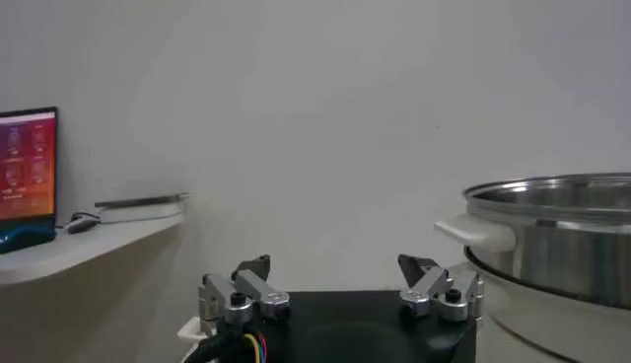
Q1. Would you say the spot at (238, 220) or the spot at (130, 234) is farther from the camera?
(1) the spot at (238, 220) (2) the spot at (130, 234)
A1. 1

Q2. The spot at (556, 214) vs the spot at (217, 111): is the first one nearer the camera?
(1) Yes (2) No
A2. 1

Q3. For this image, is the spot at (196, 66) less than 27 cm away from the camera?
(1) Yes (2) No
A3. 2

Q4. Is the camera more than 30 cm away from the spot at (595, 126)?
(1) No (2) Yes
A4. 2

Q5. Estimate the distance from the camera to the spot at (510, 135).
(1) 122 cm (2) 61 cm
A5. 2

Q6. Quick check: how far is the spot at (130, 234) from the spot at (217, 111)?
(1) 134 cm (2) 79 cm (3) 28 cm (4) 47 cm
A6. 3

